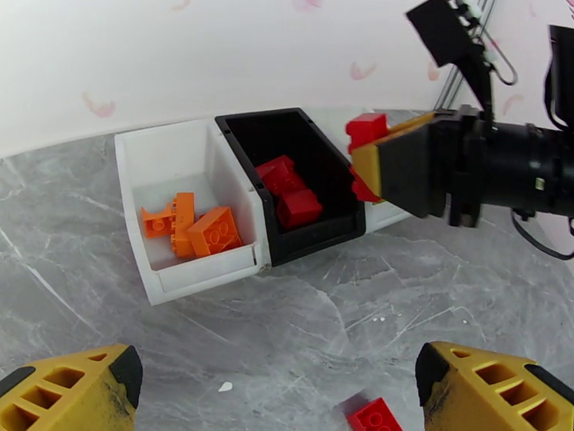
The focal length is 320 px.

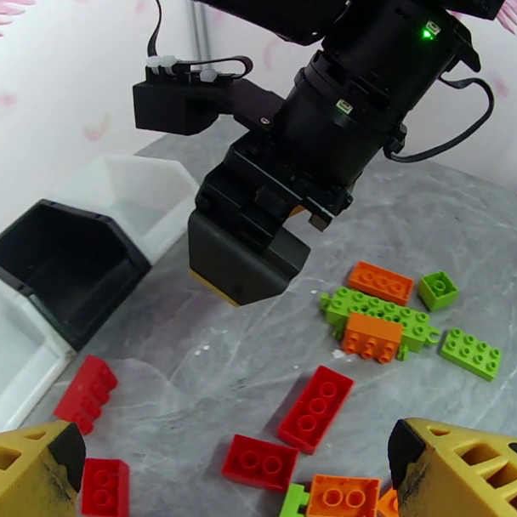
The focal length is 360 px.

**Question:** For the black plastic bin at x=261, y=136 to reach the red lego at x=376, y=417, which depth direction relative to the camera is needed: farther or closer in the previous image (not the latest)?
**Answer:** closer

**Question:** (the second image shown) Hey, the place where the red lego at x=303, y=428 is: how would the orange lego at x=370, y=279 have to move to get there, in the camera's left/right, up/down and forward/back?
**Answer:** left: 8.7 centimeters, down: 10.6 centimeters and back: 10.6 centimeters

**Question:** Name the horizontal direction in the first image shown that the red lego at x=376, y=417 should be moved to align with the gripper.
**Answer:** left

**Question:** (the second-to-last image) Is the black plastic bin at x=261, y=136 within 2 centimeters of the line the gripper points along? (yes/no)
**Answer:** no

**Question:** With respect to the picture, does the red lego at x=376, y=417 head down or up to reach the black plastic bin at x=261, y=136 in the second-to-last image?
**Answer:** up

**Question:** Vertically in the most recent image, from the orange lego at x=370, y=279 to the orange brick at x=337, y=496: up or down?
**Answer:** down

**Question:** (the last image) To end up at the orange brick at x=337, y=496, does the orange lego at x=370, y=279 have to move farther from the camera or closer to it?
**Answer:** closer

